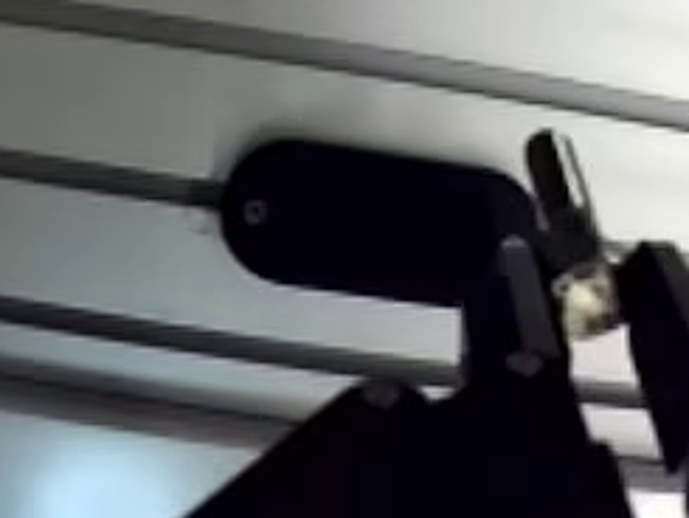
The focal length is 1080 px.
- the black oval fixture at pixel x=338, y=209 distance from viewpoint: 33.5 centimeters
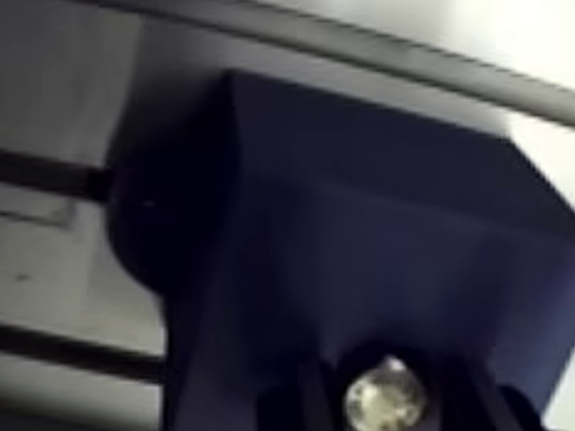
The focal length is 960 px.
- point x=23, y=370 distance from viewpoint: 25.7 centimeters
